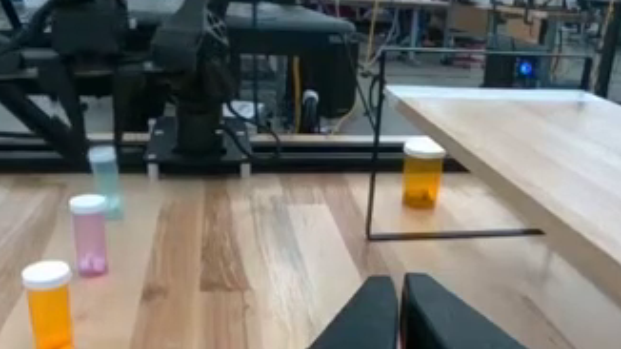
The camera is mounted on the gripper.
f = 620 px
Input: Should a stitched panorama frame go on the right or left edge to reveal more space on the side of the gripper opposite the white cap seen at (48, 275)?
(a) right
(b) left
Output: a
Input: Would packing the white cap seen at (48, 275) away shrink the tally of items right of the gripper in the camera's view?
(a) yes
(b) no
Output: b
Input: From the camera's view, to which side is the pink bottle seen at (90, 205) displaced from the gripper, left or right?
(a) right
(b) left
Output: b
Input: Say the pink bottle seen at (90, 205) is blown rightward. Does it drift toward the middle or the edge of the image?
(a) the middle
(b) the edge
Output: a
